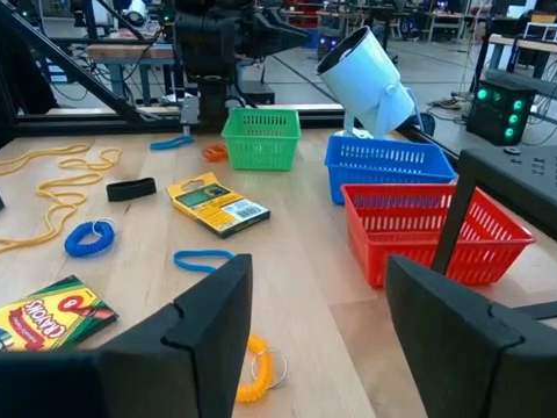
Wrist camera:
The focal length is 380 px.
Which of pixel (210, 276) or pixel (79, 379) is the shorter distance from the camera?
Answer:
I'd say pixel (79, 379).
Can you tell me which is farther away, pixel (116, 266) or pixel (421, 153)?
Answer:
I'd go with pixel (421, 153).
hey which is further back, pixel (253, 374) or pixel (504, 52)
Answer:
Pixel (504, 52) is further away.
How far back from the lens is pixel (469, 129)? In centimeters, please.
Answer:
345.4 centimeters, roughly.
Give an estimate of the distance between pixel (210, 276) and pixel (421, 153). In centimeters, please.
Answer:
Around 49.0 centimeters.
